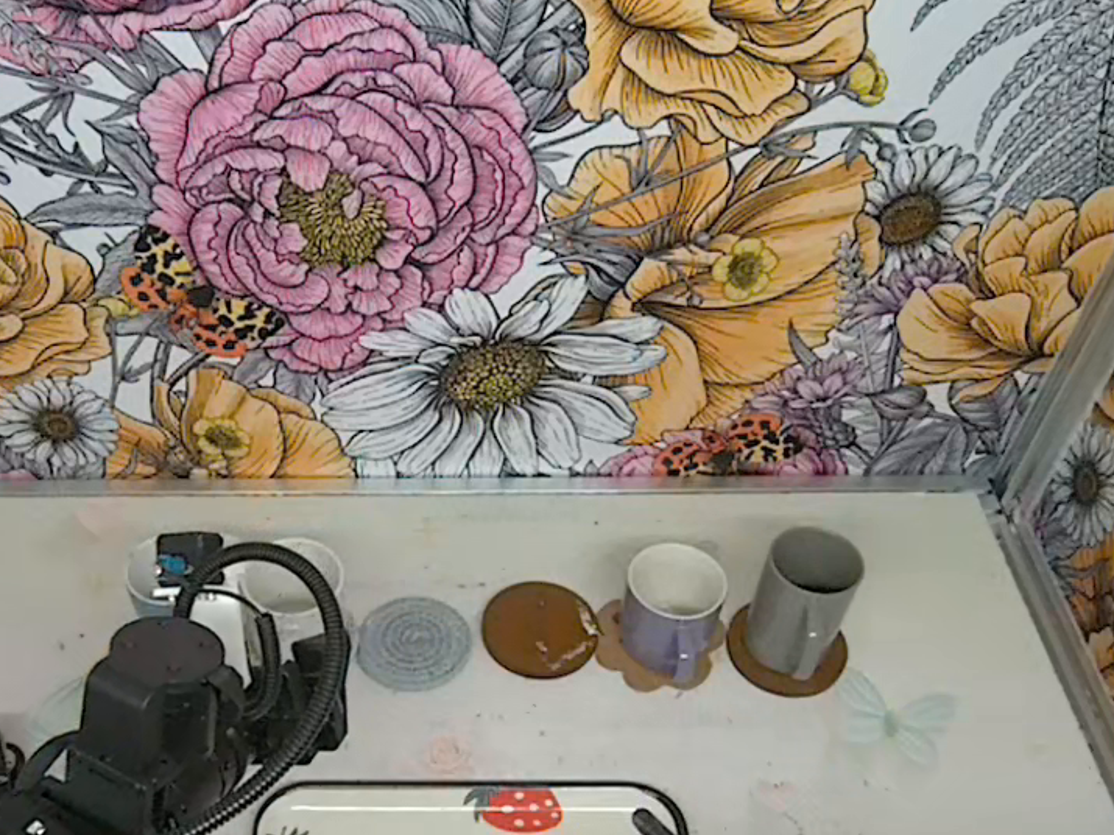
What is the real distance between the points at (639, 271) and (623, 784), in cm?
47.0
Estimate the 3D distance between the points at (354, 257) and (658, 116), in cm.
29.1
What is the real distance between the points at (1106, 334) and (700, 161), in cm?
43.7
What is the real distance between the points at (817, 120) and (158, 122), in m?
0.55
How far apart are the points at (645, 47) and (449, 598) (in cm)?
51.7
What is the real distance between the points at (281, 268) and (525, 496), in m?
0.36
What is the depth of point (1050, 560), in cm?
123.9
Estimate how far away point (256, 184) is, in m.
1.03
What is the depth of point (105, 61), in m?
0.95
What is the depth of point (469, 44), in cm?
94.2
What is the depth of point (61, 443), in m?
1.26
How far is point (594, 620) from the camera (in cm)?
112.9
